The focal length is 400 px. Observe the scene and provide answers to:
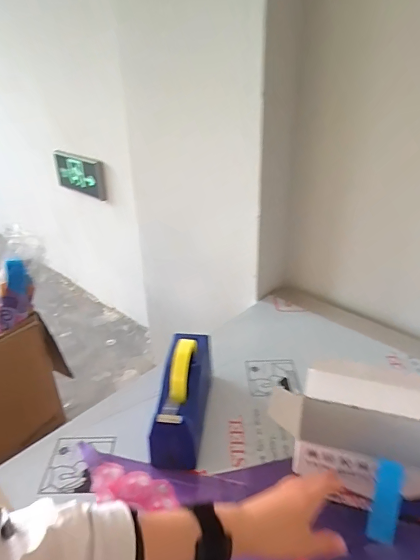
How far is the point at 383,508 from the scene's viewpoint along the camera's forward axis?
1.404ft

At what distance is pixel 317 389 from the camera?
0.596 metres

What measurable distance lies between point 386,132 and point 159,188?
0.770m

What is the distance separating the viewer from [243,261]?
6.126ft

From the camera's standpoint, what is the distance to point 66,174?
149.4 cm

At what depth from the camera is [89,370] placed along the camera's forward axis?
4.585ft

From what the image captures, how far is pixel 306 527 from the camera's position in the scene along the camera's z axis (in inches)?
15.27

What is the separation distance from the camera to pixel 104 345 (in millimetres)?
1528

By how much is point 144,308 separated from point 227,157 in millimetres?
980

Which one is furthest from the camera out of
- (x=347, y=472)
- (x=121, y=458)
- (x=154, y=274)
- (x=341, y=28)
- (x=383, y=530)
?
(x=154, y=274)

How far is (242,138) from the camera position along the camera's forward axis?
4.103 feet

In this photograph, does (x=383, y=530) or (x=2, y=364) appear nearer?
(x=383, y=530)

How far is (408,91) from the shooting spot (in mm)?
1010

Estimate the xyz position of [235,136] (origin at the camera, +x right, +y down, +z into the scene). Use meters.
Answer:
(0.080, -0.452, 1.242)

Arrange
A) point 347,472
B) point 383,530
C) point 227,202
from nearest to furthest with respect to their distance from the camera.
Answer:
point 383,530, point 347,472, point 227,202

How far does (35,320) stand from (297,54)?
890 millimetres

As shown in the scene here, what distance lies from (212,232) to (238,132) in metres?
0.550

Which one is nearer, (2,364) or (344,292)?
(2,364)

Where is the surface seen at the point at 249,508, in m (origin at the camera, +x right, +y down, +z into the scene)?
(0.038, 0.222, 0.384)

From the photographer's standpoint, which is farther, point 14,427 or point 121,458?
point 14,427

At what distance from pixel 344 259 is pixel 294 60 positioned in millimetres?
499

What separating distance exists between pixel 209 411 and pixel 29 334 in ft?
1.864

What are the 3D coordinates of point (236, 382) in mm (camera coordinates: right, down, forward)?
(48, 185, 711)
